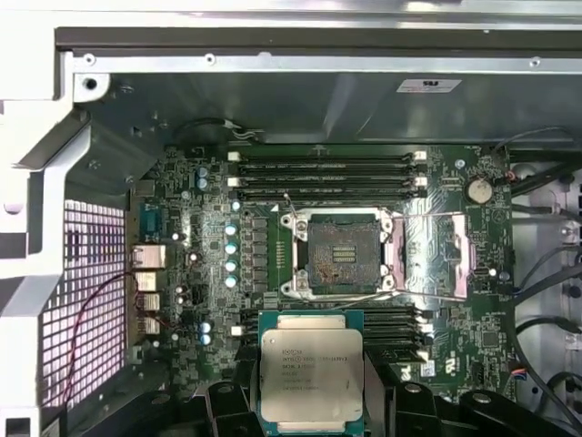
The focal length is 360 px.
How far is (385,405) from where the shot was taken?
4.45 inches

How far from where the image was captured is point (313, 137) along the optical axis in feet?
0.922

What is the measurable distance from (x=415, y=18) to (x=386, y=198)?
0.161 m

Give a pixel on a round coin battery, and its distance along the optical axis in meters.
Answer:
(479, 190), 0.295 meters

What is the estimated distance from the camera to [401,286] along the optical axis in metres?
0.292

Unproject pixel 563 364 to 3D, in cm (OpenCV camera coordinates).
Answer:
(23.9, 12.3, 31.1)

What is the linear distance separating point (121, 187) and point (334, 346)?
0.171m

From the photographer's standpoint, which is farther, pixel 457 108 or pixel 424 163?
pixel 424 163

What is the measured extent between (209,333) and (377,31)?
0.243 m

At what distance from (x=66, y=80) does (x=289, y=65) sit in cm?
9.3

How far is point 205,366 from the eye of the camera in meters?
0.291

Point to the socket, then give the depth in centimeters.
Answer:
(341, 250), 29.4 centimeters

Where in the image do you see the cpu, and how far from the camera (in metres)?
[311,377], 0.151 metres

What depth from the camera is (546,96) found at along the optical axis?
0.619 ft

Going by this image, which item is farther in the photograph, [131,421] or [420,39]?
[420,39]

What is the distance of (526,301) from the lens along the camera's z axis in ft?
1.024

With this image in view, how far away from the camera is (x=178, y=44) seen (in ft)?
0.485

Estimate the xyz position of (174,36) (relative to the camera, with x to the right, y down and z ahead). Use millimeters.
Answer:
(-48, -77, 148)

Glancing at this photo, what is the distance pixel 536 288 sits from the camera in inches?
10.20

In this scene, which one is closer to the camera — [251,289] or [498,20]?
[498,20]
